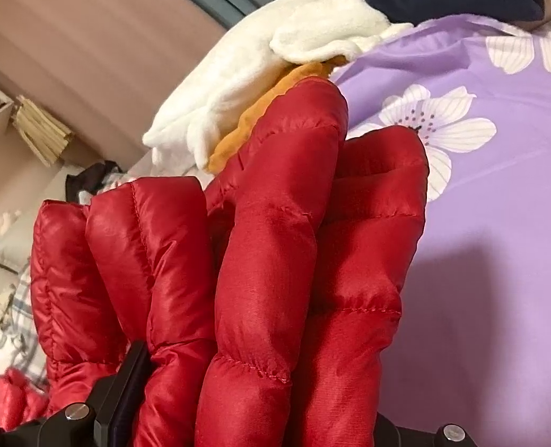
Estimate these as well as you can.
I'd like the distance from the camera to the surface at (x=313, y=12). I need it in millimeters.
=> about 421 millimeters
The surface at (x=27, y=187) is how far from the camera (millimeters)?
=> about 1342 millimeters
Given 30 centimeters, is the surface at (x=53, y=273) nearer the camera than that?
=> yep
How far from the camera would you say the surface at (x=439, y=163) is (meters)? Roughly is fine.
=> about 0.25 meters
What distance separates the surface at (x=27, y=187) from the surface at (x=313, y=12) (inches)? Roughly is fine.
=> about 62 inches
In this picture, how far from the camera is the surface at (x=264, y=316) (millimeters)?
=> about 67 millimeters
